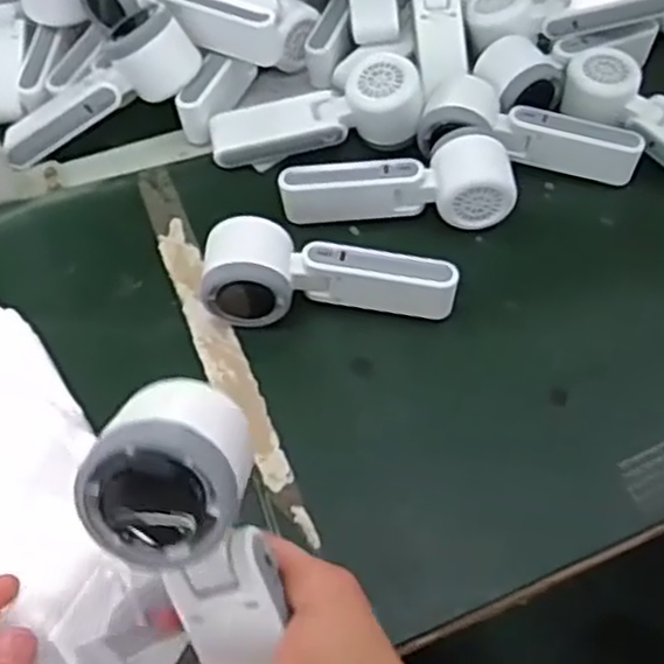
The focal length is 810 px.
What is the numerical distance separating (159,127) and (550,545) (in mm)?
459

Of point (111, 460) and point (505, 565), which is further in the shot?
point (505, 565)

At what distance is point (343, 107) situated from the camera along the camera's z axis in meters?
0.633

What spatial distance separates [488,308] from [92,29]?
1.333 ft

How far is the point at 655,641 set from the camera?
1091mm

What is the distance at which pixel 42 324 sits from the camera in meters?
0.574

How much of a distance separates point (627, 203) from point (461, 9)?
0.209 m

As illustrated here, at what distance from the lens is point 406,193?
1.949 ft

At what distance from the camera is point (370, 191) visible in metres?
0.599

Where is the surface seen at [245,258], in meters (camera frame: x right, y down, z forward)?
(-0.055, -0.048, 0.536)

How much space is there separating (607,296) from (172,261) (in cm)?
31.2

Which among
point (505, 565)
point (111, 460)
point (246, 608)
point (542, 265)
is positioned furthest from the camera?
point (542, 265)

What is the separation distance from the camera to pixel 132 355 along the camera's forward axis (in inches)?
22.03

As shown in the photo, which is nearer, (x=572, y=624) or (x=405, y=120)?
(x=405, y=120)

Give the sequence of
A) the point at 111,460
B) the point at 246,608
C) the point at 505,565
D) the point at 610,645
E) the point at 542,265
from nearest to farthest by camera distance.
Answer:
the point at 111,460 → the point at 246,608 → the point at 505,565 → the point at 542,265 → the point at 610,645

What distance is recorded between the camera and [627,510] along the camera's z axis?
1.556 ft

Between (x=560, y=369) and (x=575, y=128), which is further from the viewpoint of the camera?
(x=575, y=128)

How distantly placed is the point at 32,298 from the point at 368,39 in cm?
33.5

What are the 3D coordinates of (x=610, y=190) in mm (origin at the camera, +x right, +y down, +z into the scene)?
(219, -111, 620)

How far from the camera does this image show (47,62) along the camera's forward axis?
26.86 inches

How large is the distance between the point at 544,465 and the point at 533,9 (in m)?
0.381

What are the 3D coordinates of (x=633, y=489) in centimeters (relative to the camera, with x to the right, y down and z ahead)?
(18.4, 9.6, 48.1)

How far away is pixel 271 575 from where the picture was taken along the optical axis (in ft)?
1.114
